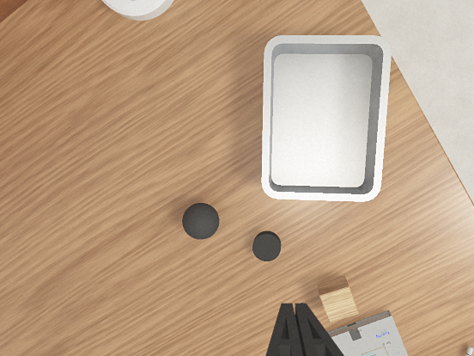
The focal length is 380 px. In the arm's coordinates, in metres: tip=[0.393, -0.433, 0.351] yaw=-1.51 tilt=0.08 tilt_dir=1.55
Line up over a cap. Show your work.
Cap: pixel (266, 246)
Going straight down, the gripper lands at: (292, 194)
Gap right in the image ≈ -0.030 m
Gap up in the image ≈ -0.065 m
Image right, in the arm's axes = (cos(yaw), sin(yaw)) = (cos(-1.51), sin(-1.51)) = (0.061, -0.998)
Image up, in the arm's axes = (-sin(yaw), cos(yaw)) = (0.998, 0.061)
Move = gap right × image right + gap up × image up = -0.030 × (0.061, -0.998) + (-0.065) × (0.998, 0.061) = (-0.067, 0.026) m
Goal = tip + move = (0.393, -0.433) + (-0.067, 0.026) = (0.326, -0.407) m
Distance to move = √((-0.067)² + 0.026²) = 0.072 m
Already lined up (within 0.02 m)? 0.072 ≥ 0.02, so no
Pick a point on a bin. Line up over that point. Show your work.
Bin: pixel (325, 116)
Going straight down, the gripper lands at: (292, 194)
Gap right in the image ≈ 0.035 m
Gap up in the image ≈ 0.078 m
Image right, in the arm's axes = (cos(yaw), sin(yaw)) = (cos(-1.51), sin(-1.51)) = (0.061, -0.998)
Image up, in the arm's axes = (-sin(yaw), cos(yaw)) = (0.998, 0.061)
Move = gap right × image right + gap up × image up = 0.035 × (0.061, -0.998) + 0.078 × (0.998, 0.061) = (0.080, -0.030) m
Goal = tip + move = (0.393, -0.433) + (0.080, -0.030) = (0.473, -0.463) m
Distance to move = √(0.080² + (-0.030)²) = 0.085 m
Already lined up (within 0.02 m)? 0.085 ≥ 0.02, so no
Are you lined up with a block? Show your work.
Block: pixel (337, 299)
Going straight down, the gripper lands at: (292, 194)
Gap right in the image ≈ 0.048 m
Gap up in the image ≈ -0.120 m
Image right, in the arm's axes = (cos(yaw), sin(yaw)) = (cos(-1.51), sin(-1.51)) = (0.061, -0.998)
Image up, in the arm's axes = (-sin(yaw), cos(yaw)) = (0.998, 0.061)
Move = gap right × image right + gap up × image up = 0.048 × (0.061, -0.998) + (-0.120) × (0.998, 0.061) = (-0.117, -0.055) m
Goal = tip + move = (0.393, -0.433) + (-0.117, -0.055) = (0.276, -0.488) m
Distance to move = √((-0.117)² + (-0.055)²) = 0.129 m
Lined up (within 0.02 m)? 0.129 ≥ 0.02, so no
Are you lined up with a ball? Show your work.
Ball: pixel (200, 221)
Going straight down, the gripper lands at: (292, 194)
Gap right in the image ≈ -0.099 m
Gap up in the image ≈ -0.030 m
Image right, in the arm's axes = (cos(yaw), sin(yaw)) = (cos(-1.51), sin(-1.51)) = (0.061, -0.998)
Image up, in the arm's axes = (-sin(yaw), cos(yaw)) = (0.998, 0.061)
Move = gap right × image right + gap up × image up = -0.099 × (0.061, -0.998) + (-0.030) × (0.998, 0.061) = (-0.036, 0.097) m
Goal = tip + move = (0.393, -0.433) + (-0.036, 0.097) = (0.357, -0.336) m
Distance to move = √((-0.036)² + 0.097²) = 0.103 m
Lined up (within 0.02 m)? 0.103 ≥ 0.02, so no
